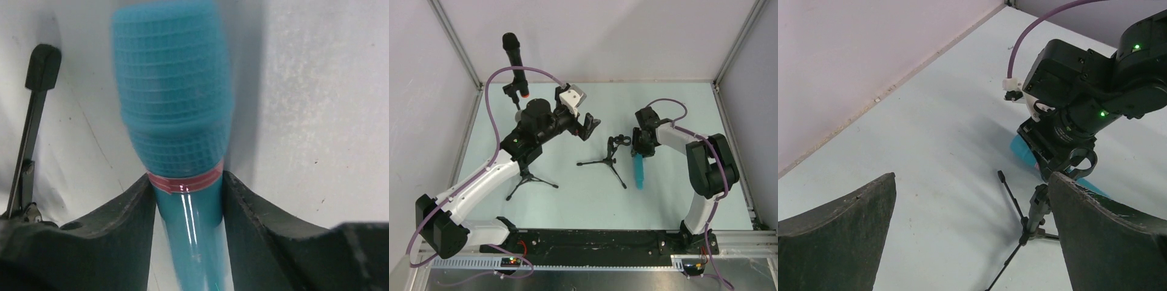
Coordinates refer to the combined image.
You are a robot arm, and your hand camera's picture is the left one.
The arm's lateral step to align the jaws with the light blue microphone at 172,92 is 0.5 centimetres left.
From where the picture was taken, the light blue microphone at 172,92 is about 8.9 centimetres away.
